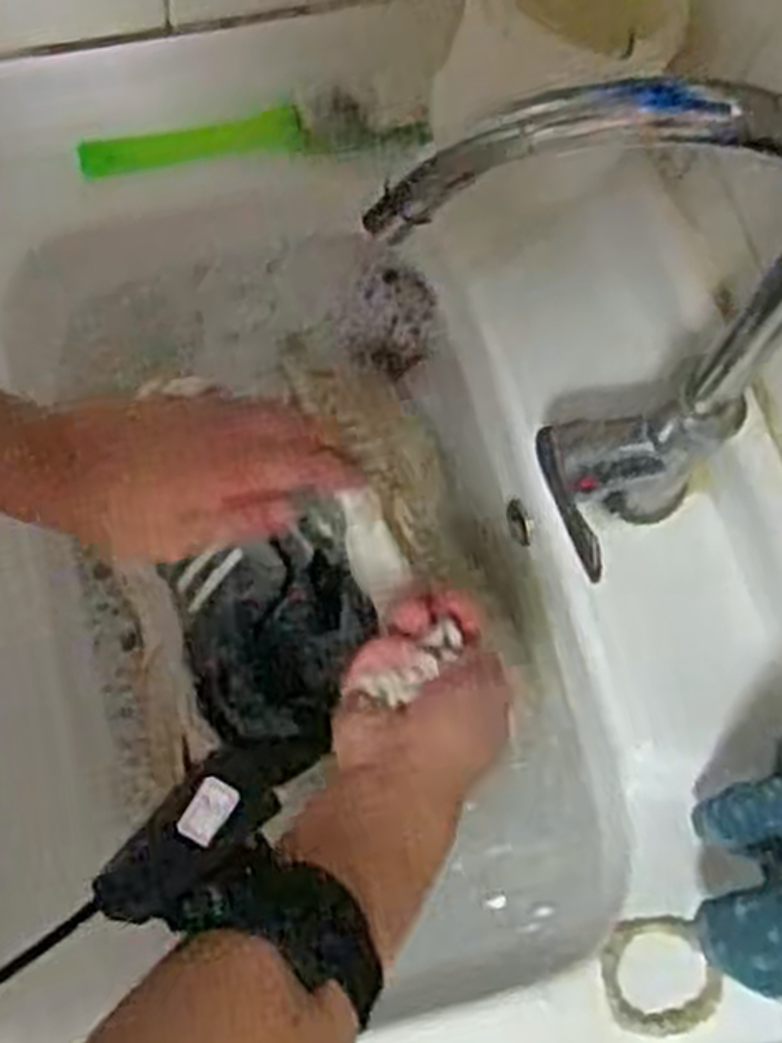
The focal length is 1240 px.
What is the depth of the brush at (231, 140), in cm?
81.3
